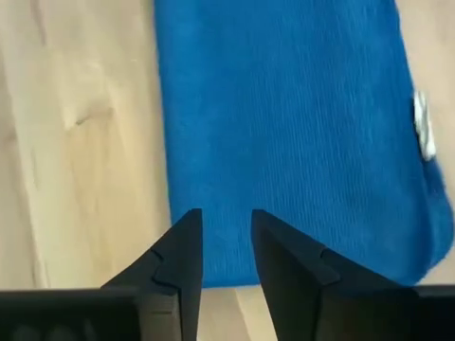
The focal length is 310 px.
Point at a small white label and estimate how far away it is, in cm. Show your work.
Pixel: (420, 104)
Endpoints: (416, 91), (429, 159)
Size in pixels = √((429 − 416)² + (159 − 91)²) = 69 px
Real size ≈ 3.7 cm
Depth = focal length × real size ÷ size in pixels = 310 × 3.7 ÷ 69 = 16.6 cm
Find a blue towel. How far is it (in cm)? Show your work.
Pixel: (285, 77)
Endpoints: (166, 143), (416, 140)
Size in pixels = √((416 − 166)² + (143 − 140)²) = 250 px
Real size ≈ 14.1 cm
Depth = focal length × real size ÷ size in pixels = 310 × 14.1 ÷ 250 = 17.5 cm
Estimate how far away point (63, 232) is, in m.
0.220
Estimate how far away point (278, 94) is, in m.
0.184
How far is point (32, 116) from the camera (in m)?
0.245
